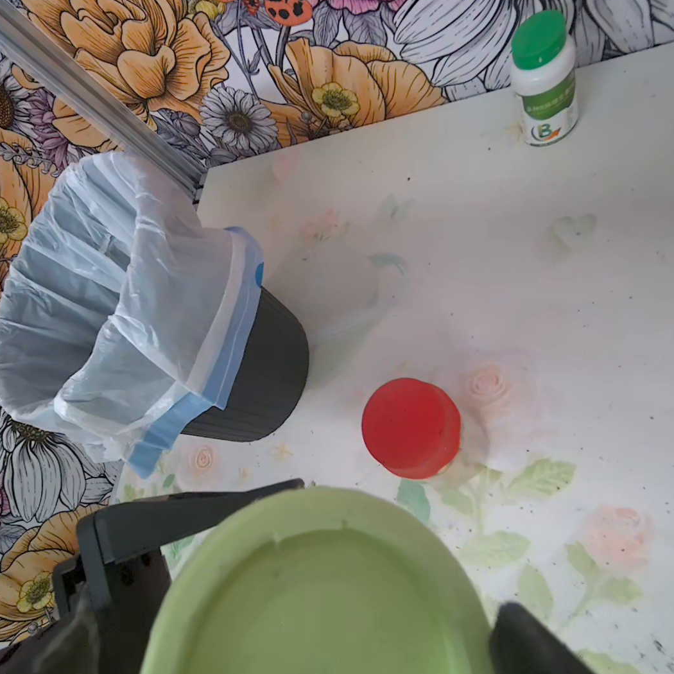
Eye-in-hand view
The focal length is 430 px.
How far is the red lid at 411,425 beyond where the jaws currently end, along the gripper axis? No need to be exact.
approximately 0.21 m

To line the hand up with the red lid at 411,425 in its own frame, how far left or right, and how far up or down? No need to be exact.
right by 0.08 m; down by 0.08 m

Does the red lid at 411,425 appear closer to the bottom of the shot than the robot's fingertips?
no

